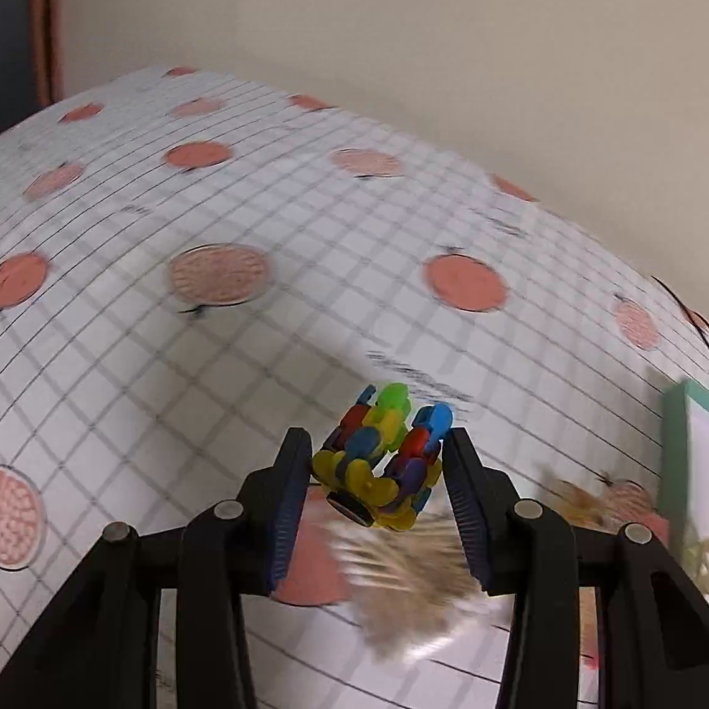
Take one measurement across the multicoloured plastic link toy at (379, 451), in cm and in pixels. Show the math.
True size ≈ 3.6 cm
Edges: (336, 428), (436, 482)
Size in pixels = sqrt((436 - 336)^2 + (482 - 428)^2) = 114 px
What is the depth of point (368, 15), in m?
0.377
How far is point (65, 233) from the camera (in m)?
0.232
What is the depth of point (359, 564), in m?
0.142
